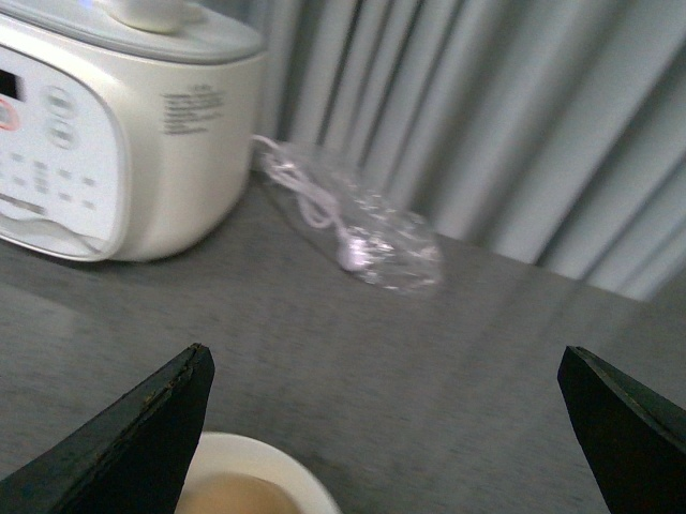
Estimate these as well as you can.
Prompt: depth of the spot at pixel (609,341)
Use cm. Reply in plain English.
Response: The estimated depth of the spot at pixel (609,341) from the camera is 48.0 centimetres.

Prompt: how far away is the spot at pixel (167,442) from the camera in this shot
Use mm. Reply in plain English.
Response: Along the camera's viewing axis, the spot at pixel (167,442) is 81 millimetres out.

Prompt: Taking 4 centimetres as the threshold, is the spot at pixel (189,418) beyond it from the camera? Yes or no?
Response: Yes

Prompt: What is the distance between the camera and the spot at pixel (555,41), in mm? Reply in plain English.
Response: The estimated depth of the spot at pixel (555,41) from the camera is 428 millimetres.

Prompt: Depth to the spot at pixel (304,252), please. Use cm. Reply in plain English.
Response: The camera is separated from the spot at pixel (304,252) by 43.5 centimetres.

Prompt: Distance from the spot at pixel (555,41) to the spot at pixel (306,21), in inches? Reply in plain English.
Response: A string stretched from the spot at pixel (306,21) to the spot at pixel (555,41) would measure 10.2 inches.

